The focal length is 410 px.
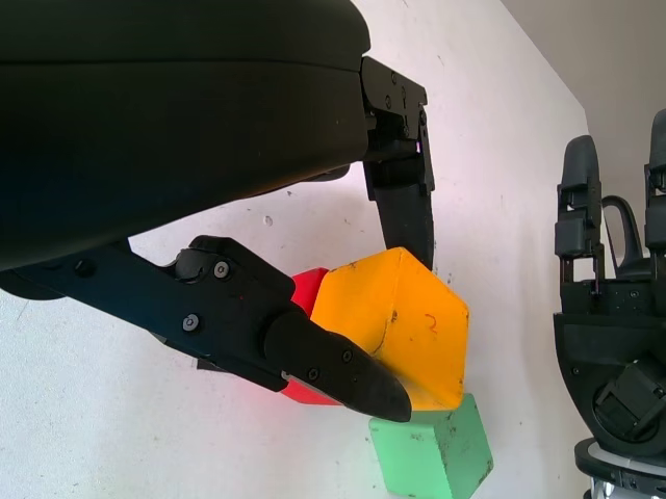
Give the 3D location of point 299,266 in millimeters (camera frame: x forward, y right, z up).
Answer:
(230, -18, -12)

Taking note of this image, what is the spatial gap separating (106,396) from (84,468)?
0.03m

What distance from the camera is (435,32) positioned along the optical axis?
14.48 inches

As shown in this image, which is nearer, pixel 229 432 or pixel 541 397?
pixel 229 432

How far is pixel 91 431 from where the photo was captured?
0.16m

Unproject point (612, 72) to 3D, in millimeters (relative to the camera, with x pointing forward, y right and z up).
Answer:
(628, 435, 270)

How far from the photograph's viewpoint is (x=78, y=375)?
157 millimetres

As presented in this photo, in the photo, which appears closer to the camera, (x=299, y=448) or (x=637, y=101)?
(x=299, y=448)

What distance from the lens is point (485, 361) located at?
33.4cm

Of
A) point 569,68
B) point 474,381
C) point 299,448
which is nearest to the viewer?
point 299,448

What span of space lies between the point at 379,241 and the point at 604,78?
0.60 m

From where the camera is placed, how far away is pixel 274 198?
0.745ft

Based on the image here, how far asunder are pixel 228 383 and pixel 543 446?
0.32 meters

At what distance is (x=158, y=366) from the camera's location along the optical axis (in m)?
0.18

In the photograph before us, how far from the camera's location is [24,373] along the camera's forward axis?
0.15 meters

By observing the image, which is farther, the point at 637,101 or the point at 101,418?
the point at 637,101

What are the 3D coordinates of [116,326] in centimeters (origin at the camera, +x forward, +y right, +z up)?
(16.9, -9.0, -3.4)

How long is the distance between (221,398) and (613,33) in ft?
2.31

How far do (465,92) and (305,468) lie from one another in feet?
1.14

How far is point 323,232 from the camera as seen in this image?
0.807ft

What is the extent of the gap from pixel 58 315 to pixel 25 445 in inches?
1.80

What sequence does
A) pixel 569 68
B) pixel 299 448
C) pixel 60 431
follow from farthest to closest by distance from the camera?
pixel 569 68, pixel 299 448, pixel 60 431

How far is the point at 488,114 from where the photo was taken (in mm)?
413
